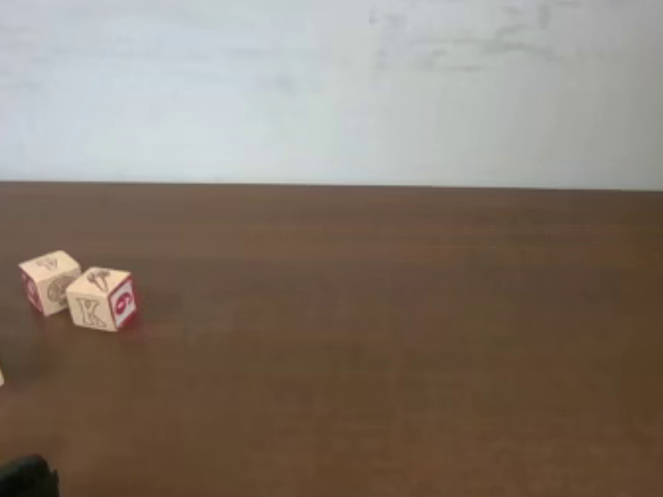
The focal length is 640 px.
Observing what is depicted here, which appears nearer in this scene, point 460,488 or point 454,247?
point 460,488

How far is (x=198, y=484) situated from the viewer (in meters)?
0.311

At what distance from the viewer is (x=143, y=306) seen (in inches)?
17.68

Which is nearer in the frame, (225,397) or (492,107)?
(225,397)

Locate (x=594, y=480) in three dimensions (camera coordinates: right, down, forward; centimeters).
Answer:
(13.0, 11.4, 30.6)

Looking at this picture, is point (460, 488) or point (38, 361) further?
point (38, 361)

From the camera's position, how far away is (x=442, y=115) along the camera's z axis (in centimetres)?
58.4

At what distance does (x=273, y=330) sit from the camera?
1.387ft

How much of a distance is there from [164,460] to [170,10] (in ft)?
1.301

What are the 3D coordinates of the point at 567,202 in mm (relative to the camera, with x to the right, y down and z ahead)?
(222, -43, 590)

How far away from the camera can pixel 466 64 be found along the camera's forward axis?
1.831 ft

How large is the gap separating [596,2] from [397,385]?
14.47 inches

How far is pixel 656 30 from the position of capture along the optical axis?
0.525m

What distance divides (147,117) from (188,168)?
2.40 inches

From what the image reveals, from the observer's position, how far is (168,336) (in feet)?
1.372

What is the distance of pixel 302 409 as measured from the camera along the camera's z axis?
35.7cm

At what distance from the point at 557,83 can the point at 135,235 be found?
1.272 ft

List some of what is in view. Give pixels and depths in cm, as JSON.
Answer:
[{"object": "white wall", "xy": [328, 40], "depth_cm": 56.1}]
